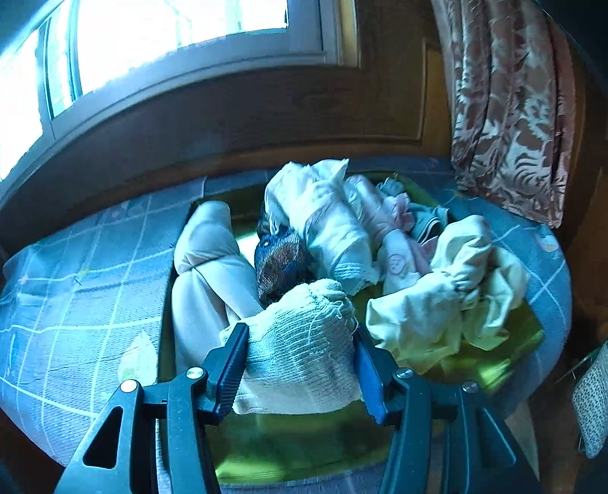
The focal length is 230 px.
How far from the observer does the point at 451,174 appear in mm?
390

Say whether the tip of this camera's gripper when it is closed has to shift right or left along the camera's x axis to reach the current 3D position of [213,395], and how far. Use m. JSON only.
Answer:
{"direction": "left", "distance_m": 0.028}

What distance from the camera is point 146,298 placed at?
22.0cm

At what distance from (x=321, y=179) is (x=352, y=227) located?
0.06 meters

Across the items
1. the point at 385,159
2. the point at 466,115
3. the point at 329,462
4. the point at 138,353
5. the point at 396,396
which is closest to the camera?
the point at 396,396

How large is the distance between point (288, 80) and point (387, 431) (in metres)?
0.48

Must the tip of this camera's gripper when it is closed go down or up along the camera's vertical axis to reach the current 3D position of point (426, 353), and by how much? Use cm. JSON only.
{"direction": "down", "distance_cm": 3.1}

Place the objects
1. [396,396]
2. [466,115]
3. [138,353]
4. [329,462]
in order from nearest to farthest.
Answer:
1. [396,396]
2. [329,462]
3. [138,353]
4. [466,115]

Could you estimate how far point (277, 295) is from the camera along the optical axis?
0.16 meters

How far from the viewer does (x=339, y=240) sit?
17.2 cm

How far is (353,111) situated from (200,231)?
1.191ft

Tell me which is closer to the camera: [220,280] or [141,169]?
[220,280]

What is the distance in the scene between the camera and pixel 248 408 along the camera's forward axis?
0.10 m

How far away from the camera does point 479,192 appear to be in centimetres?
34.8

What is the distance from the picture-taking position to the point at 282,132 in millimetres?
377

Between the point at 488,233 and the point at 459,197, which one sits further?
the point at 459,197

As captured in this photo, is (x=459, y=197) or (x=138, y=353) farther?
(x=459, y=197)

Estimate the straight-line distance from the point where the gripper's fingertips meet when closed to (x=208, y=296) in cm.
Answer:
7.0

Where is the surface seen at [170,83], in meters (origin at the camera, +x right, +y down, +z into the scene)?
(-0.256, -0.356, 0.301)

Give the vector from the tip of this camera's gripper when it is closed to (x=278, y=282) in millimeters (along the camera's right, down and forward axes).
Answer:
(-15, -22, 31)

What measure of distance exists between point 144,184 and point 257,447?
0.47 meters

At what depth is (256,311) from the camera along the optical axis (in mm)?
152

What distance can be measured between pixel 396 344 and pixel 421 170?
39.8 centimetres

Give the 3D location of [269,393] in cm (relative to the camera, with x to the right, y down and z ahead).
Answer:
(-1.5, 6.0, 9.6)

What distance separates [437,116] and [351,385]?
0.55 m

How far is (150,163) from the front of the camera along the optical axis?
0.36 m

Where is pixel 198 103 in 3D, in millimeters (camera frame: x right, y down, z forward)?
(-177, -278, 307)
